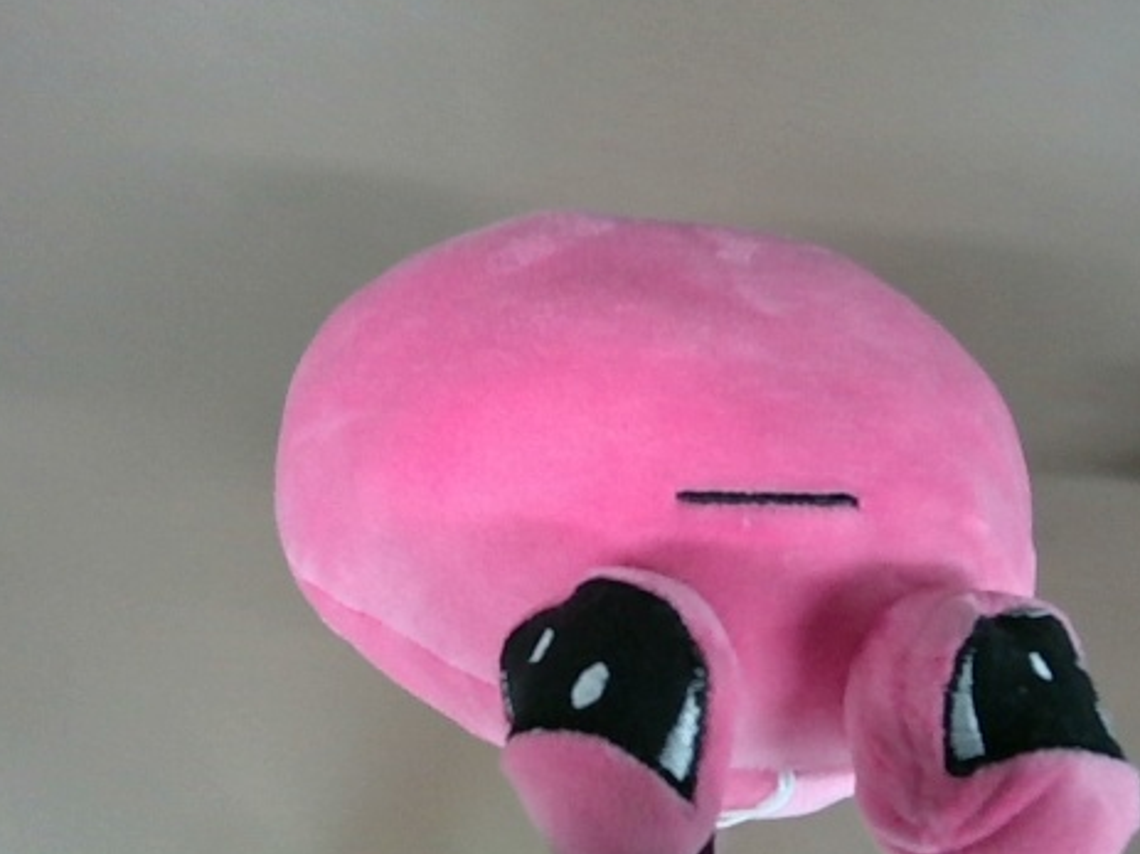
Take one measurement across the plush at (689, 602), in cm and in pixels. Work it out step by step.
Physical size: about 12.7 cm
Opposite edges: (423, 698), (1028, 482)
Size in pixels = sqrt((1028 - 423)^2 + (698 - 482)^2) = 642 px
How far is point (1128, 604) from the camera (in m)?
0.580
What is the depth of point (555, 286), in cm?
17.9
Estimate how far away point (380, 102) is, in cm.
44.5
